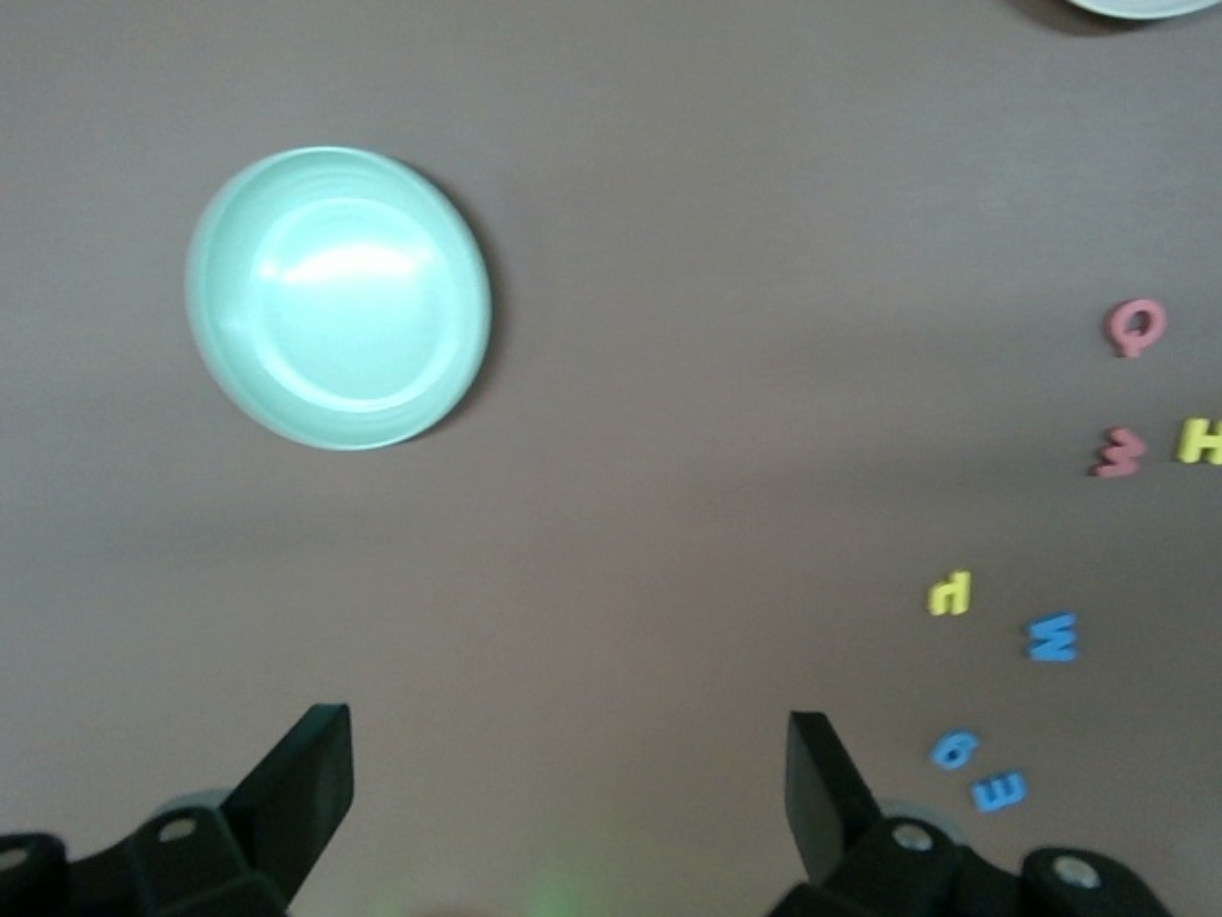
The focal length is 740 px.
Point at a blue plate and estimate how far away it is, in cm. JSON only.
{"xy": [340, 310], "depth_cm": 51.4}
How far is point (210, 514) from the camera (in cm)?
56.1
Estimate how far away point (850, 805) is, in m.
0.115
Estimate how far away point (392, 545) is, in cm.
56.2
